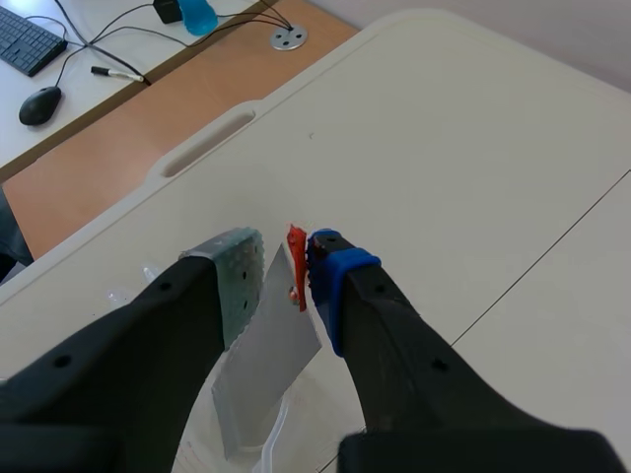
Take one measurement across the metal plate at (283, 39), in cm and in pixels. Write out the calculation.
Actual size ≈ 7.4 cm
Edge pixels: (271, 37), (307, 37)
Size in pixels = 307 - 271 = 36 px
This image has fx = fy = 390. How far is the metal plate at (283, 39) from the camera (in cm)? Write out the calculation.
Depth = focal length * actual size / size in pixels = 390 * 7.4 / 36 = 80.2 cm
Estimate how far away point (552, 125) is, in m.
0.305
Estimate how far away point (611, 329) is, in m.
0.230
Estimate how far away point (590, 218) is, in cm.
26.5
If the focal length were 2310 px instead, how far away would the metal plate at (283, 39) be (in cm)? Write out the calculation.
Depth = focal length * actual size / size in pixels = 2310 * 7.4 / 36 = 474.8 cm
